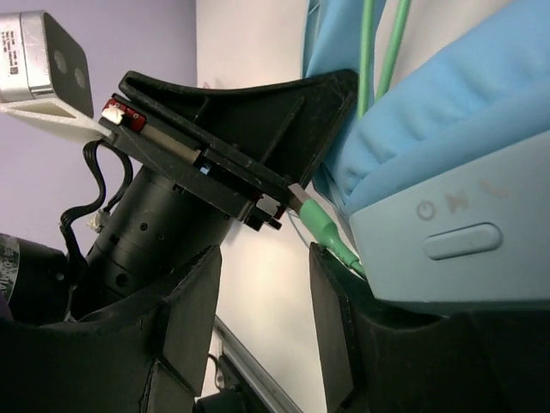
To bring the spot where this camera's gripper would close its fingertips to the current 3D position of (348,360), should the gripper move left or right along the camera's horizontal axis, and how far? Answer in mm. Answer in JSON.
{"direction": "right", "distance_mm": 20}

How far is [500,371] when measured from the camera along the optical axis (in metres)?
0.030

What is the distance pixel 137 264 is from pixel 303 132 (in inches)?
4.04

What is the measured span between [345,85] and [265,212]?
0.079 metres

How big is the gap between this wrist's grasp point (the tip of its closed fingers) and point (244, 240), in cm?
30.3

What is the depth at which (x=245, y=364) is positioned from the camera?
0.464m

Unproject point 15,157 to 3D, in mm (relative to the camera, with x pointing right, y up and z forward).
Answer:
(-431, 84, 553)

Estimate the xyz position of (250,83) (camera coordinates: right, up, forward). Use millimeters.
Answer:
(-32, 152, 410)

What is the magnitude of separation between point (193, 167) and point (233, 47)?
14.13 inches

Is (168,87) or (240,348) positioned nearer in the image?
(168,87)

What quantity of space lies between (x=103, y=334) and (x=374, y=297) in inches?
2.37

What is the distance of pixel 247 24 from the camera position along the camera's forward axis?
0.411 metres

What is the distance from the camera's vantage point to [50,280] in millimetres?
137

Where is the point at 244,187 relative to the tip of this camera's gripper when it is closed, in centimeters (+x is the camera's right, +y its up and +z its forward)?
(-1.0, 3.0, 1.3)

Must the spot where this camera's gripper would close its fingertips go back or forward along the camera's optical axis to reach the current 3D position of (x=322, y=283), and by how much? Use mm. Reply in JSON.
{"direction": "back", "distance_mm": 44}

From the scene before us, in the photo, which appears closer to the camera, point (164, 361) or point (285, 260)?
point (164, 361)

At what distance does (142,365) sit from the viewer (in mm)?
63

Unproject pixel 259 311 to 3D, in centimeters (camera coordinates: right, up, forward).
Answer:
(-2.0, -12.6, 41.7)

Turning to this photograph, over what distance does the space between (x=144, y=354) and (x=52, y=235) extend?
2.091ft

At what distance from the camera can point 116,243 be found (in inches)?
6.27

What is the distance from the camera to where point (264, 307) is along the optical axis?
1.333 feet

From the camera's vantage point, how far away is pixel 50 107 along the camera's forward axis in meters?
0.156

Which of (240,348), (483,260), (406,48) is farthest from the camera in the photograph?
(240,348)

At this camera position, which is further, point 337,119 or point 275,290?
point 275,290

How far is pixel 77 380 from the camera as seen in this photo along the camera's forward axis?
0.159 feet

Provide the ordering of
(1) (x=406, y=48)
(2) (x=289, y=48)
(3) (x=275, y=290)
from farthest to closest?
1. (3) (x=275, y=290)
2. (2) (x=289, y=48)
3. (1) (x=406, y=48)

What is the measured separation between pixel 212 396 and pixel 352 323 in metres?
0.474
